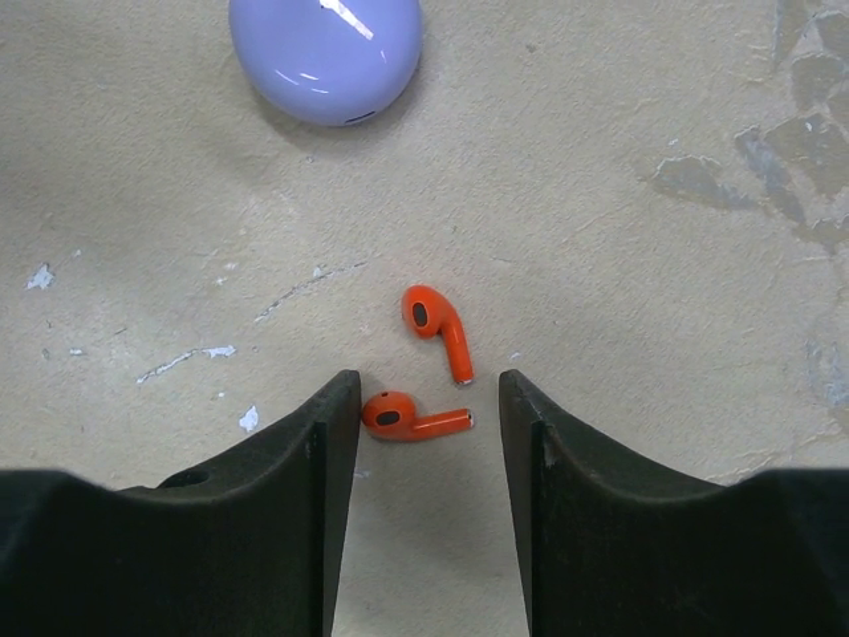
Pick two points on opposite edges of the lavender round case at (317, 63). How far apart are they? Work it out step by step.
True span ≈ 4.5 cm
Opposite edges: (240, 63), (417, 63)
Span in the image = 417 - 240 = 177 px
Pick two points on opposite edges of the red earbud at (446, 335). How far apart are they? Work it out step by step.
True span ≈ 2.9 cm
Opposite edges: (407, 289), (471, 364)
Span in the image = √((471 - 407)² + (364 - 289)²) = 99 px
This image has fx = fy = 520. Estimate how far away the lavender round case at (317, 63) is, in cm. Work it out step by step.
Depth = focal length · true span / span in the image = 520 · 4.5 / 177 = 13.2 cm
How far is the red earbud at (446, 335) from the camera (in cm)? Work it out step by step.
Depth = focal length · true span / span in the image = 520 · 2.9 / 99 = 15.2 cm
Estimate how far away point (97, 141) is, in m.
0.145
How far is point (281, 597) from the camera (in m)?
0.074
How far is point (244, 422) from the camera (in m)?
0.155
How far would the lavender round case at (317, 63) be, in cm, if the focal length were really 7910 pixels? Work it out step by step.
Depth = focal length · true span / span in the image = 7910 · 4.5 / 177 = 201.1 cm
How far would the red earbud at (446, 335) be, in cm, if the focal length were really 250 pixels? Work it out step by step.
Depth = focal length · true span / span in the image = 250 · 2.9 / 99 = 7.3 cm
